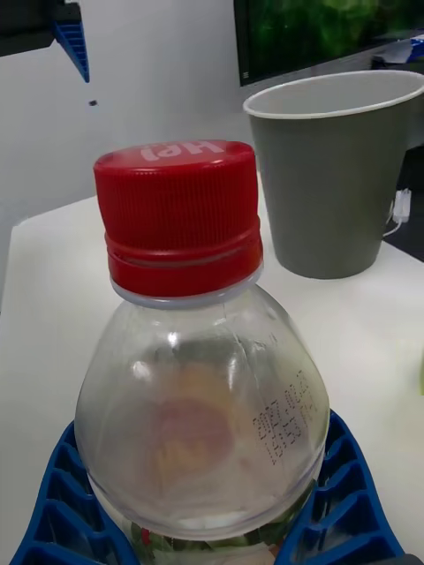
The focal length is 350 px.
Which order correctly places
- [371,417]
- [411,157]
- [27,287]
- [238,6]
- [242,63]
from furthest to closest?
[411,157]
[242,63]
[238,6]
[27,287]
[371,417]

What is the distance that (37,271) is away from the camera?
2.169 feet

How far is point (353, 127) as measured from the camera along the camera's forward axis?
0.347 m

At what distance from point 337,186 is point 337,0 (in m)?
1.572

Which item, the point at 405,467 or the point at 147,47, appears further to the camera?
the point at 147,47

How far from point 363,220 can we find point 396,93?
0.173m

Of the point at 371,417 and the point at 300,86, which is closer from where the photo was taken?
the point at 371,417

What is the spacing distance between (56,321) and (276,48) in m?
1.482

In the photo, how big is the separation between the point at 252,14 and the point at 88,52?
2.270 feet

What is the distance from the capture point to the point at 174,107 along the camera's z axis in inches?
67.48

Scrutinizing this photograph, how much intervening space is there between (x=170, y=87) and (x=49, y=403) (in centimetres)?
166.3

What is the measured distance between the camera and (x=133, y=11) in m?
1.447

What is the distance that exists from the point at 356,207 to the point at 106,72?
5.004ft

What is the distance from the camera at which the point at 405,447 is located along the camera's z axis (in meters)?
0.304

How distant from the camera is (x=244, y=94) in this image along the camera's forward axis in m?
1.833

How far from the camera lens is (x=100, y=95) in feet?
5.093

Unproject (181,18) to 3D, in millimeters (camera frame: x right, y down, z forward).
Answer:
(-121, -1191, 1529)

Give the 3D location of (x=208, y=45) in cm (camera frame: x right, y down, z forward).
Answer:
(0.2, -114.3, 163.3)

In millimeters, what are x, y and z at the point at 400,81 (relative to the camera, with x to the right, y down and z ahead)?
(242, -257, 432)

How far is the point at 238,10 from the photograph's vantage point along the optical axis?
129.0cm

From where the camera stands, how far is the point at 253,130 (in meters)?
0.428

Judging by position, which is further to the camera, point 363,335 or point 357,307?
point 357,307

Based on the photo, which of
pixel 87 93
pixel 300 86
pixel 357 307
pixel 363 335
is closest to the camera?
pixel 363 335
